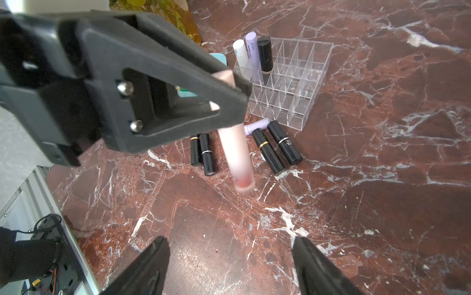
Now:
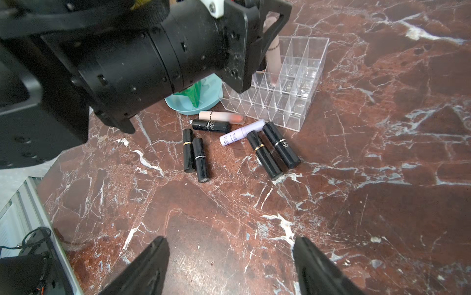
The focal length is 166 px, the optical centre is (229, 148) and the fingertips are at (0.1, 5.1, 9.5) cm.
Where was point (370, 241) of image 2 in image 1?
[364, 233]
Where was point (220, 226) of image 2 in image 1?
[225, 217]
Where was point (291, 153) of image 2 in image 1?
[293, 151]
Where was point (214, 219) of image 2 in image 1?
[219, 210]
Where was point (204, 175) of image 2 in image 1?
[210, 169]
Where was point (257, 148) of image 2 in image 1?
[262, 145]
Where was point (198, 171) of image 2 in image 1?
[205, 165]
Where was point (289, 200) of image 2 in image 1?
[290, 194]
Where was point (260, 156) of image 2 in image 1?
[264, 152]
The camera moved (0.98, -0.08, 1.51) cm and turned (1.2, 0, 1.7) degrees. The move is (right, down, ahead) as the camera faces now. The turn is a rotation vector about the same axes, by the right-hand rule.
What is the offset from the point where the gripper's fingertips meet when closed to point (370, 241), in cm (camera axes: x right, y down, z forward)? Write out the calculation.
Same point in image 1: (364, 233)
Lens distortion: small
Corrected for the turn = (364, 233) rotated by (-1.2, 0, -1.7) degrees = (368, 233)
Disparity in y = 233 − 241 = -8 px, too small to triangulate
Estimated depth ≈ 18.7 cm
Right of the camera ≈ 15.9 cm
Down from the camera ≈ 9.8 cm
Offset = (right, down, depth) − fingertips = (15.9, 9.8, 18.7) − (0.1, 5.1, 9.5) = (15.8, 4.7, 9.2) cm
Is that point where the fingertips would close? no
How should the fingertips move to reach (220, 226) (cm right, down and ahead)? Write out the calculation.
Same point in image 1: (225, 217)
Lens distortion: small
Corrected for the turn = (225, 217) rotated by (-1.2, 0, -1.7) degrees = (227, 221)
Disparity in x = 227 − 220 = 7 px, too small to triangulate
Estimated depth ≈ 25.0 cm
Right of the camera ≈ -1.4 cm
Down from the camera ≈ 11.0 cm
Offset = (right, down, depth) − fingertips = (-1.4, 11.0, 25.0) − (0.1, 5.1, 9.5) = (-1.5, 5.9, 15.5) cm
Is that point where the fingertips would close? no
